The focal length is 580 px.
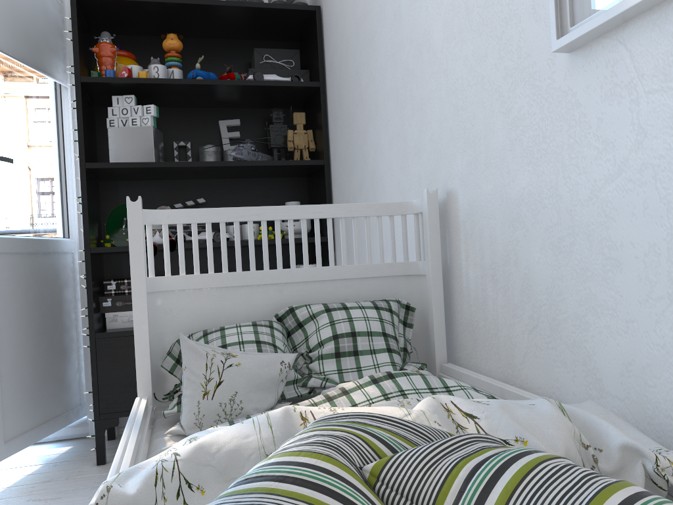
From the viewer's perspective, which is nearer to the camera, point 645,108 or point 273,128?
point 645,108

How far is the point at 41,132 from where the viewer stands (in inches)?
91.1

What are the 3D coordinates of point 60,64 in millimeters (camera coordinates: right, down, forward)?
(-1153, -807, 2437)

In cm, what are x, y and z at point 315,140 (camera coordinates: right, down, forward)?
(-9, -49, 242)

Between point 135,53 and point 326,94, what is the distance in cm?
84

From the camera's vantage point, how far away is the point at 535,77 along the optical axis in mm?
969

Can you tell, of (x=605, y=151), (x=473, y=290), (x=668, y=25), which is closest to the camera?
(x=668, y=25)

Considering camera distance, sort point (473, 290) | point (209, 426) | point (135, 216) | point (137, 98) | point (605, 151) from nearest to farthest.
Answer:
1. point (605, 151)
2. point (209, 426)
3. point (135, 216)
4. point (473, 290)
5. point (137, 98)

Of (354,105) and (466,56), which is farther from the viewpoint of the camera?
(354,105)

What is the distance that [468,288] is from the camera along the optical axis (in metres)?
1.24

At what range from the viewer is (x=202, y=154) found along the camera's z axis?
94.1 inches

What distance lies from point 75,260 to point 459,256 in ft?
6.03

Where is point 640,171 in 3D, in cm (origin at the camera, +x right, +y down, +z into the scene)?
(40, -11, 76)

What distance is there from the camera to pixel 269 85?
2233mm

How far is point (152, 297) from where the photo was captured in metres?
1.25

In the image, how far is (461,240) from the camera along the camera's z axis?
1.26m

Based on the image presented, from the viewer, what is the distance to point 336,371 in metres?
1.16

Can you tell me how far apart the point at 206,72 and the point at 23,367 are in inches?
50.9

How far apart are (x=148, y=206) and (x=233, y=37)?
0.82 metres

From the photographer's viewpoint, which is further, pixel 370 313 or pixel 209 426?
pixel 370 313

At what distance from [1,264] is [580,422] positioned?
2016 mm

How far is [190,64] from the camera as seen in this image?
248cm

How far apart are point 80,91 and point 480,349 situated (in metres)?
1.67
